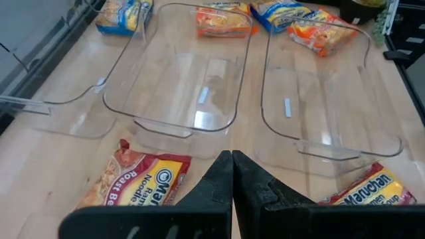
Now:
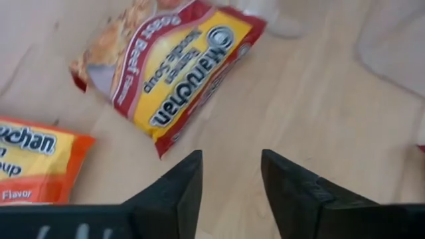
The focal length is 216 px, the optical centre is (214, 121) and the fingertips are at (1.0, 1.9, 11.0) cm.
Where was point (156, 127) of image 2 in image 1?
out of view
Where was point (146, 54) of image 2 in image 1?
[118, 202]
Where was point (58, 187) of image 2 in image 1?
out of view
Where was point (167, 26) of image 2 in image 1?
[129, 179]
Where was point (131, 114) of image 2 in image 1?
out of view
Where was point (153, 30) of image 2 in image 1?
[120, 184]
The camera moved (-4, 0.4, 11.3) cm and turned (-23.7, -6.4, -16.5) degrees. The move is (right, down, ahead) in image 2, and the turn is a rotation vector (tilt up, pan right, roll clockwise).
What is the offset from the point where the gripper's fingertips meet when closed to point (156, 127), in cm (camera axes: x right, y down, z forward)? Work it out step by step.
Same point in image 1: out of view, so can't triangulate
Depth by eye ≈ 16.5 cm
Right of the camera = (x − centre x) × depth ÷ focal length = (156 − 214) × 16.5 ÷ 216 = -4.4 cm
Down from the camera = (y − centre y) × depth ÷ focal length = (127 − 121) × 16.5 ÷ 216 = 0.5 cm
From the fingertips = (right, down, depth) − fingertips = (-4.4, 0.5, 16.5) − (1.0, 1.9, 11.0) = (-5.4, -1.4, 5.5) cm
Between the fingers? no
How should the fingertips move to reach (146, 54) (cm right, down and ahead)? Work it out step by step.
Same point in image 1: (118, 202)
Lens distortion: small
Corrected for the turn = (118, 202) rotated by (23.7, 6.4, 16.5) degrees = (144, 84)
Parallax in y = 84 − 54 = 30 px
Pixels from centre = 84 − 121 = -37 px
Depth = (focal length × move down − pixels from centre × move ahead) ÷ parallax = (216 × 0.4 − (-37) × 11.3) ÷ 30 = (86.4 − (-418.1)) ÷ 30 = 504.5 ÷ 30 = 16.8 cm
Right of the camera = (x − centre x) × depth ÷ focal length = (146 − 214) × 16.8 ÷ 216 = -5.3 cm
Down from the camera = (y − centre y) × depth ÷ focal length = (54 − 121) × 16.8 ÷ 216 = -5.2 cm
From the fingertips = (right, down, depth) − fingertips = (-5.3, -5.2, 16.8) − (1.0, 1.9, 11.0) = (-6.3, -7.1, 5.8) cm
Between the fingers? no
